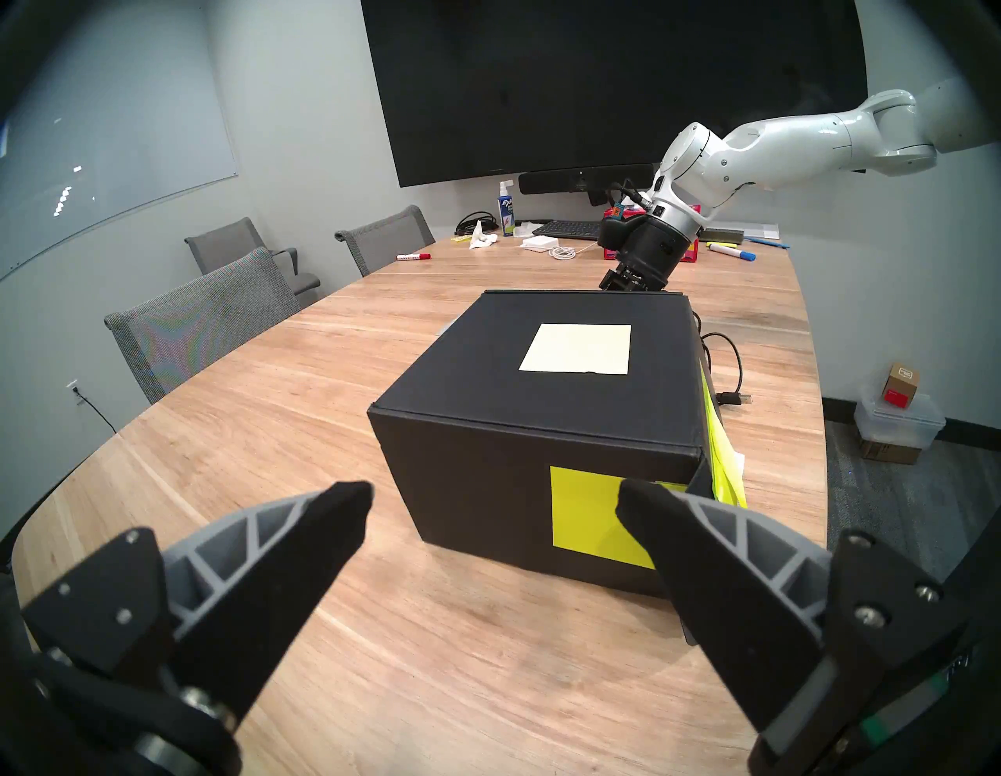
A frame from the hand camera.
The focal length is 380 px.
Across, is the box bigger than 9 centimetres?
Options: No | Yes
Yes
